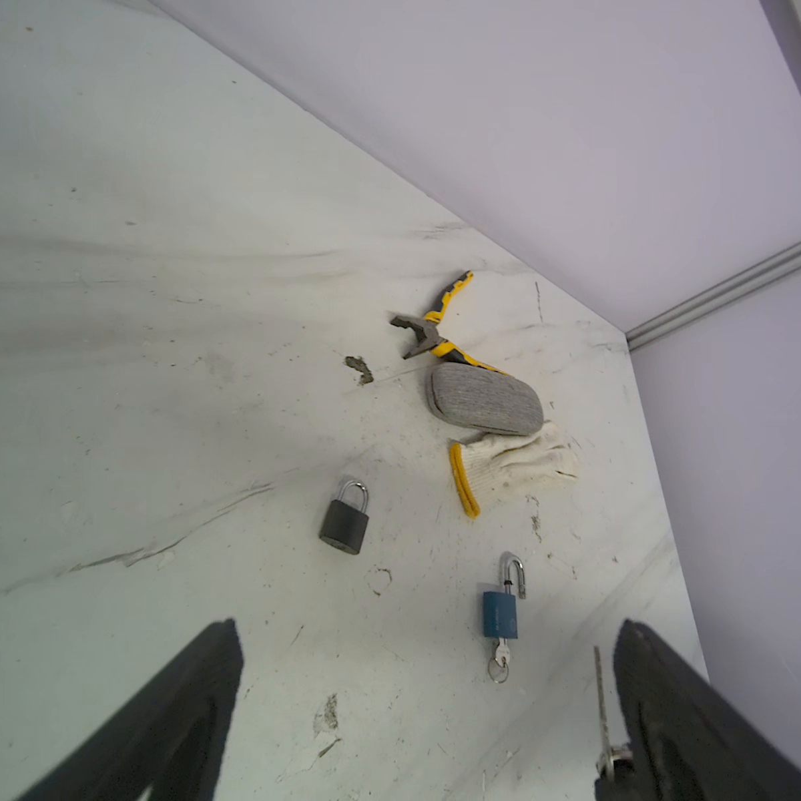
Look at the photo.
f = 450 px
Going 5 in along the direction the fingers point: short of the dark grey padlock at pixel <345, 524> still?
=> Yes.
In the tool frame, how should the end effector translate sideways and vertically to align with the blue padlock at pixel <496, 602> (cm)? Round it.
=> The sideways and vertical offset from the gripper's axis to the blue padlock at pixel <496, 602> is 6 cm to the right and 25 cm down.
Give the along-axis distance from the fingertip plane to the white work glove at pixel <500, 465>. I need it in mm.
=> 327 mm in the pointing direction.
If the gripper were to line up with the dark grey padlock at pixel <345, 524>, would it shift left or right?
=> Going by the photo, left.
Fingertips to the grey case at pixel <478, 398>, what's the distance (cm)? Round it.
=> 36 cm.
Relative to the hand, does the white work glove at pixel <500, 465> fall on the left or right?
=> That's right.
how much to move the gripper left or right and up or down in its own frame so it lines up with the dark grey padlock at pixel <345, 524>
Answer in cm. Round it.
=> It's 6 cm to the left and 14 cm down.
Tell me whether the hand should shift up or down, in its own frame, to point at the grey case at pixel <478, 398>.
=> To aim directly at the grey case at pixel <478, 398>, the end effector must shift, in its own frame, down.
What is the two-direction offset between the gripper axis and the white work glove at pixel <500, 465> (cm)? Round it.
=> The in-plane displacement from the gripper axis to the white work glove at pixel <500, 465> amounts to 7 cm to the right and 18 cm down.
